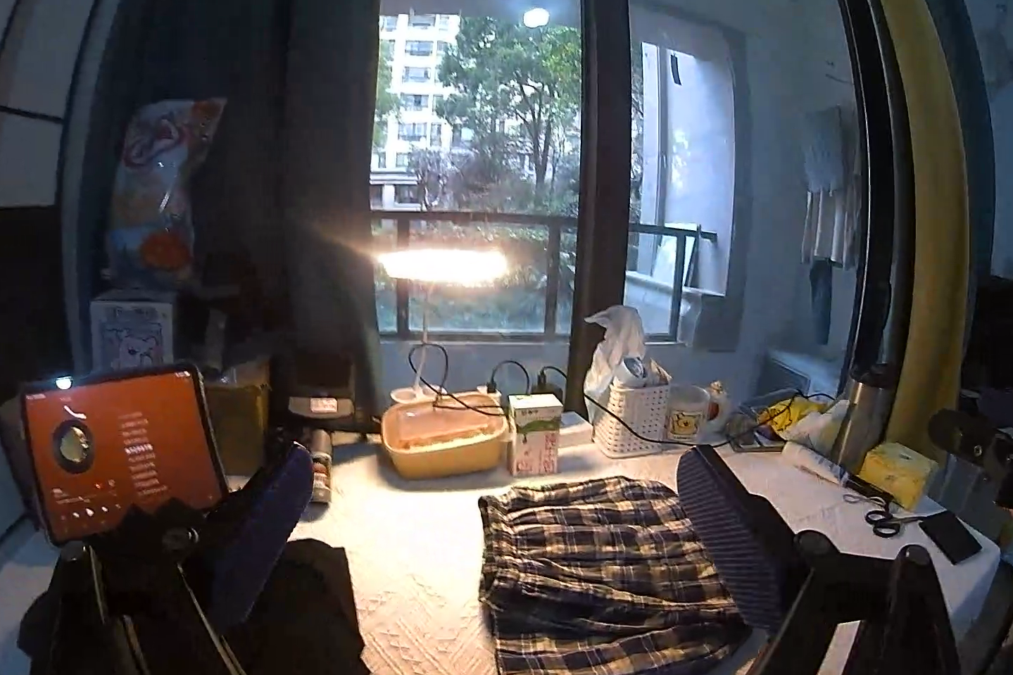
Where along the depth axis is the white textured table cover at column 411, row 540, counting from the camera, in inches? Roughly 16.7 in.
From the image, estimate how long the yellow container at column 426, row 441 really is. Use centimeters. Roughly 16.5 cm.
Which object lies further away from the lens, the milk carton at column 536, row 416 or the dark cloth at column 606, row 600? The milk carton.
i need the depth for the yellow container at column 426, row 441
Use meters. Roughly 0.540 m.
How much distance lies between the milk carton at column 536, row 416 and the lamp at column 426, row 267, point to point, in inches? Roughly 9.4 in.
